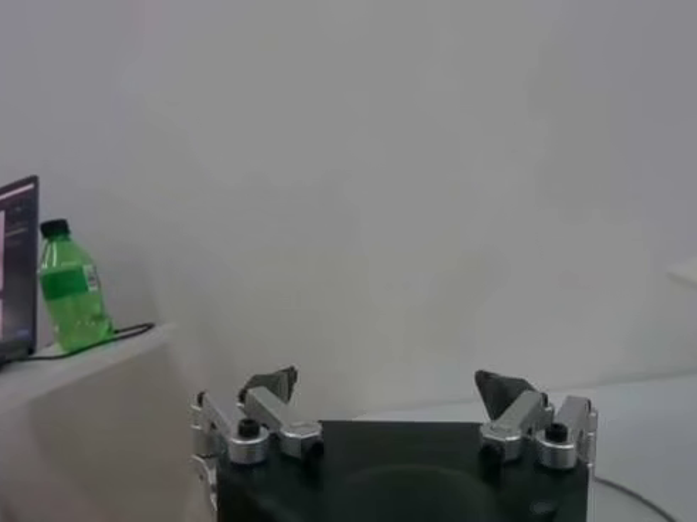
range point (115, 138) to the green bottle at (70, 287) (inches): 12.7
the green bottle at (70, 287) depth estimate (inches): 23.4
point (324, 410) vs point (602, 98) farther: point (324, 410)
estimated 3D distance, point (324, 410) to point (602, 98) (inches): 22.8
Euclidean distance point (142, 65) to point (635, 109) (inches): 28.4
measured depth of point (61, 490) (inches): 39.1
point (175, 125) distance to camera (inches): 29.9
point (142, 65) z distance from camera (inches): 30.2
